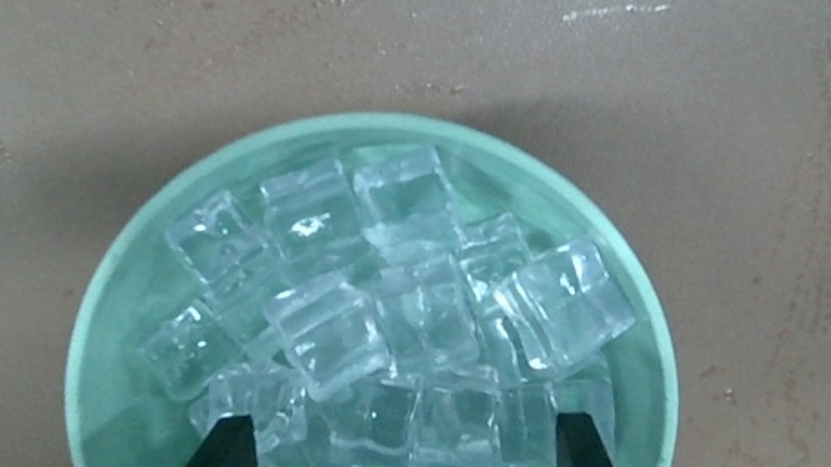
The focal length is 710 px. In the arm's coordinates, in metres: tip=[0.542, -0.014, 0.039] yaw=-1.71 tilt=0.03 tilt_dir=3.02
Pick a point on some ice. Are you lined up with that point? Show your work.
Ice: at (379, 349)
Going straight down, the gripper lands at: (406, 430)
Offset right in the image ≈ -0.006 m
Offset up in the image ≈ 0.020 m
Image right, in the arm's axes = (cos(yaw), sin(yaw)) = (cos(-1.71), sin(-1.71)) = (-0.139, -0.990)
Image up, in the arm's axes = (-sin(yaw), cos(yaw)) = (0.990, -0.139)
Move = offset right × image right + offset up × image up = -0.006 × (-0.139, -0.990) + 0.020 × (0.990, -0.139) = (0.021, 0.003) m
Goal = tip + move = (0.542, -0.014) + (0.021, 0.003) = (0.563, -0.011) m
Length of the move = √(0.021² + 0.003²) = 0.021 m
Lined up (within 0.02 m)? 0.021 ≥ 0.02, so no
